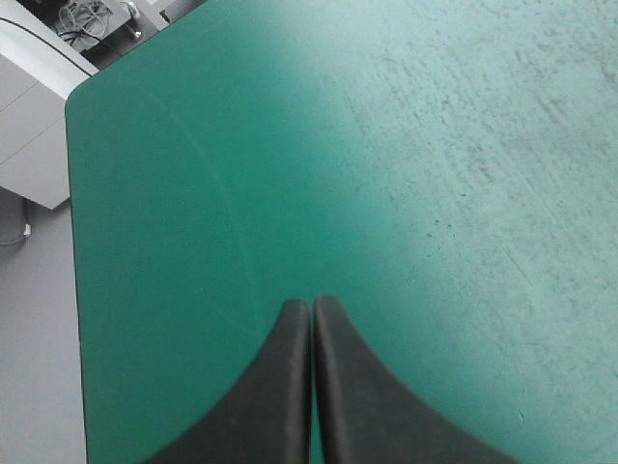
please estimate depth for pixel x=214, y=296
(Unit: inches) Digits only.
18
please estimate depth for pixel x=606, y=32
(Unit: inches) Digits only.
16
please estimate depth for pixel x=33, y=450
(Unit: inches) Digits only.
57
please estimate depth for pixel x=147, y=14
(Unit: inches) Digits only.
75
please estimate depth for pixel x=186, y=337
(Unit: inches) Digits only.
17
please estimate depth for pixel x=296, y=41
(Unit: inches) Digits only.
21
